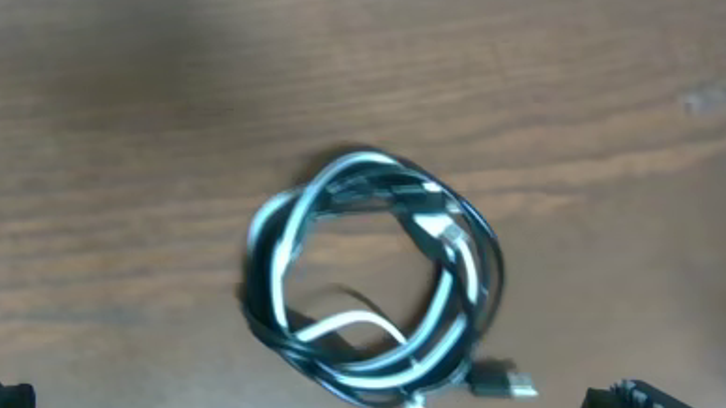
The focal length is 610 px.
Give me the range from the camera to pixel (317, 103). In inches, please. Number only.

13.5

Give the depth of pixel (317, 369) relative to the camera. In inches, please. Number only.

11.6

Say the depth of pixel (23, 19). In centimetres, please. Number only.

30.1

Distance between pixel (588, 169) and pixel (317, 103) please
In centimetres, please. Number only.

17.7

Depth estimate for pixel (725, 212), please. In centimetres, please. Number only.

42.0

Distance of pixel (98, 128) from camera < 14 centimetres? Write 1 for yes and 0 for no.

0

